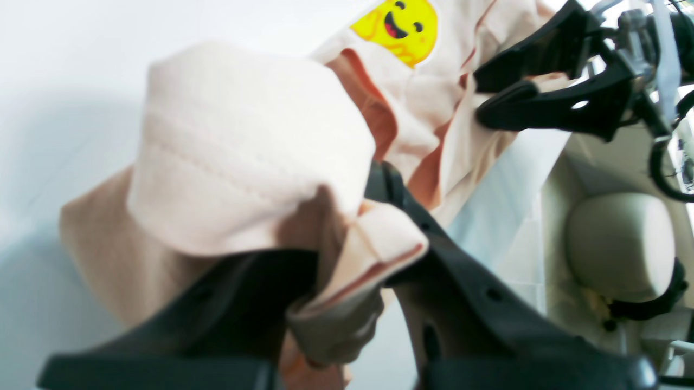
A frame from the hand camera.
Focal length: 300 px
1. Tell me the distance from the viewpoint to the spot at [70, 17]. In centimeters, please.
13.9 cm
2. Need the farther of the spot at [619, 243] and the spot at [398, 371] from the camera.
the spot at [619, 243]
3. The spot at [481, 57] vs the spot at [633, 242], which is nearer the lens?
the spot at [481, 57]
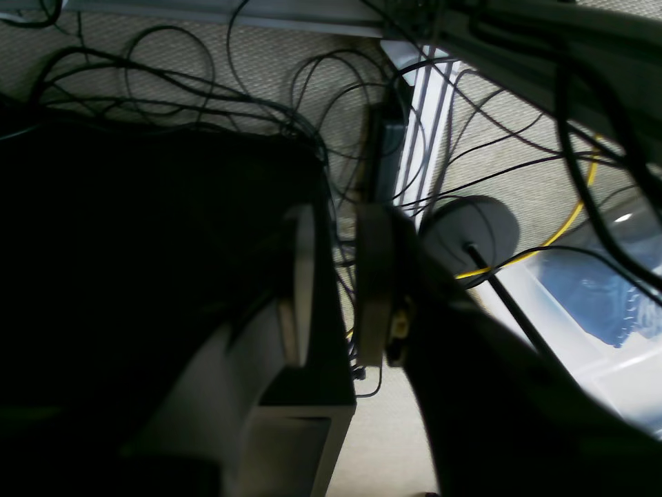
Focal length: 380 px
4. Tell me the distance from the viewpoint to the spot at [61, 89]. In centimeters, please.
66.7 cm
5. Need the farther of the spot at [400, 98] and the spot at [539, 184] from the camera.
the spot at [539, 184]
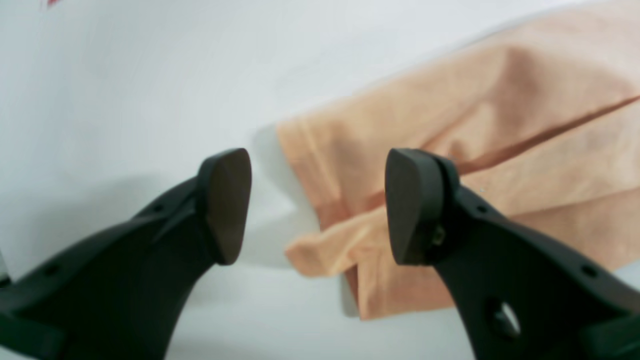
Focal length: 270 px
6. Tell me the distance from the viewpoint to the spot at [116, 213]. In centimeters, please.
21.8 cm
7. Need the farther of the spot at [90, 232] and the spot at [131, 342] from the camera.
the spot at [90, 232]
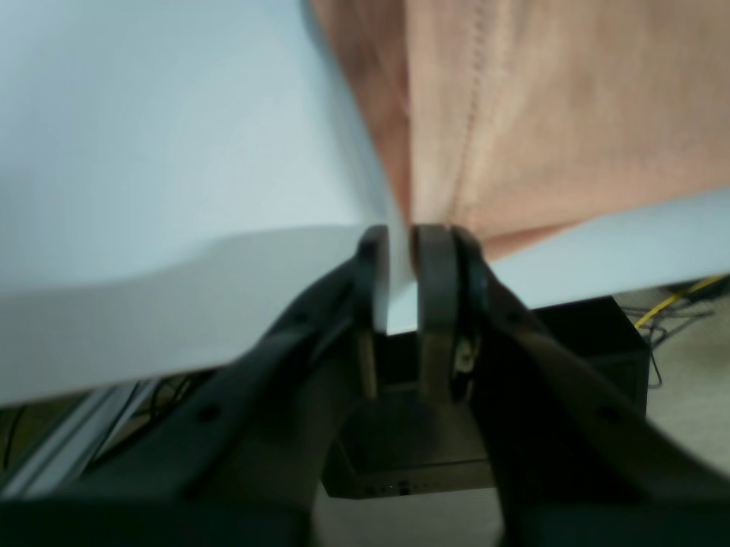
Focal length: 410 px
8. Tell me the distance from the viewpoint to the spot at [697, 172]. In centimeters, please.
10.2 cm
